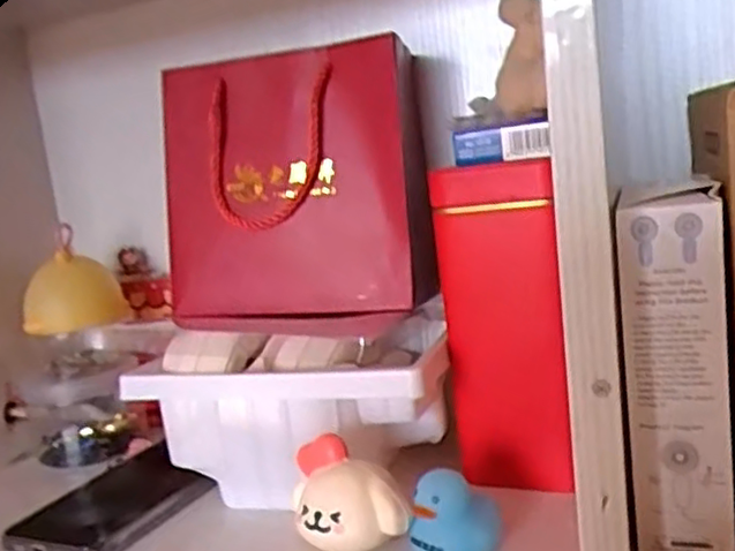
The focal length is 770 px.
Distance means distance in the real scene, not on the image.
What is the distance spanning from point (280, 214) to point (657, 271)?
0.751ft

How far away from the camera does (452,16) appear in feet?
1.609

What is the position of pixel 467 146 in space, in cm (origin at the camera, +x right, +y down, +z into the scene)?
(5.3, -6.9, 41.0)

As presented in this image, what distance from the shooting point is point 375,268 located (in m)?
0.451

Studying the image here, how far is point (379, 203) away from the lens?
1.453 feet

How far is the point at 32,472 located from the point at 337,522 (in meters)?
0.298

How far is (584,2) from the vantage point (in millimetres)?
266

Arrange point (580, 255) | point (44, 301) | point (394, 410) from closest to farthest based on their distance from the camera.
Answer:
1. point (580, 255)
2. point (394, 410)
3. point (44, 301)

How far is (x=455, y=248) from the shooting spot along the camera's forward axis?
41.9cm

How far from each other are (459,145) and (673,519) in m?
0.208

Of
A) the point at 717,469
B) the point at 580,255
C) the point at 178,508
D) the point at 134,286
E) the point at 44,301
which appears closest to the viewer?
the point at 580,255

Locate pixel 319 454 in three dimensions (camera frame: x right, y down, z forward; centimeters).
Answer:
(-2.5, 9.3, 40.0)

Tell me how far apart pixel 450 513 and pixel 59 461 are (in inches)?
12.63

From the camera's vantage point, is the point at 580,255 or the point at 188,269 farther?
the point at 188,269

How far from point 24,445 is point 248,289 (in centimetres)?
24.9

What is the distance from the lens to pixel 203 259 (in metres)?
0.472

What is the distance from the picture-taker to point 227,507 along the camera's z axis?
1.480ft

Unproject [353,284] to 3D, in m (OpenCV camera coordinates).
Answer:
(-0.008, 0.005, 0.459)

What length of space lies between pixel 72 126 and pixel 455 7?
321mm

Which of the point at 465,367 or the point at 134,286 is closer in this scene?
the point at 465,367

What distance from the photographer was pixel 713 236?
303 millimetres

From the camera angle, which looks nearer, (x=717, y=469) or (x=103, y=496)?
(x=717, y=469)

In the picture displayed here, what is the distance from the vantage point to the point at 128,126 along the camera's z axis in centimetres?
65.3
